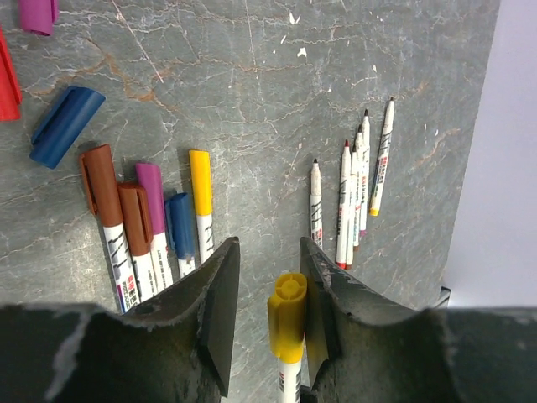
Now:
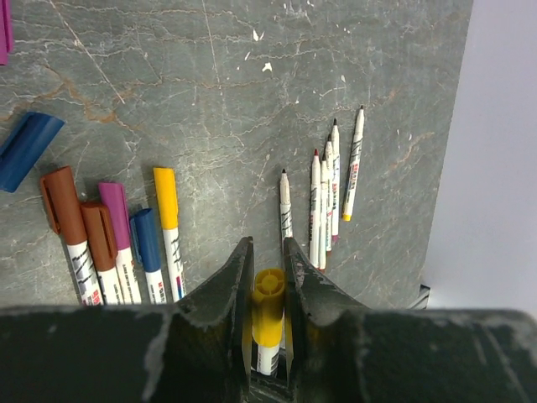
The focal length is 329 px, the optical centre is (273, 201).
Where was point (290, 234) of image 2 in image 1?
[320, 227]
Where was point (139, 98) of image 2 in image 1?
[177, 78]
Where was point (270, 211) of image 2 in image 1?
[300, 202]
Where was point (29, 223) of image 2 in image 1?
[67, 203]
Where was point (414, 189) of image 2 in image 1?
[438, 186]
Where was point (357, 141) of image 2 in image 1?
[386, 133]
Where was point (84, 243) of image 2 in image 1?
[120, 225]
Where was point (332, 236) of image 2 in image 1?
[360, 231]
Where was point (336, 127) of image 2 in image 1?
[366, 118]
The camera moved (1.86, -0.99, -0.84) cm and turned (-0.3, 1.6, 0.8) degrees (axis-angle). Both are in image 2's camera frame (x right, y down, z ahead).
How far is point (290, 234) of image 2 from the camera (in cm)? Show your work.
Match in image 1: (320, 227)
Lens distortion: small
Corrected for the turn = (320, 227) rotated by (0.3, -1.6, -0.8) degrees = (311, 225)
Disparity in x = 311 - 290 = 21 px
Pixels from centre = 311 - 273 = 38 px
Depth = (focal length * move right - pixels from centre * move ahead) / disparity = (329 * 1.86 - 38 * (-0.84)) / 21 = (611.94 - (-31.92)) / 21 = 643.86 / 21 = 30.7 cm
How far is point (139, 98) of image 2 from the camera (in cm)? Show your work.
Match in image 1: (177, 78)
Lens distortion: small
Corrected for the turn = (177, 78) rotated by (0.3, -1.6, -0.8) degrees = (165, 76)
Disparity in x = 165 - 139 = 26 px
Pixels from centre = 165 - 273 = -108 px
Depth = (focal length * move right - pixels from centre * move ahead) / disparity = (329 * 1.86 - (-108) * (-0.84)) / 26 = (611.94 - 90.72) / 26 = 521.22 / 26 = 20.0 cm
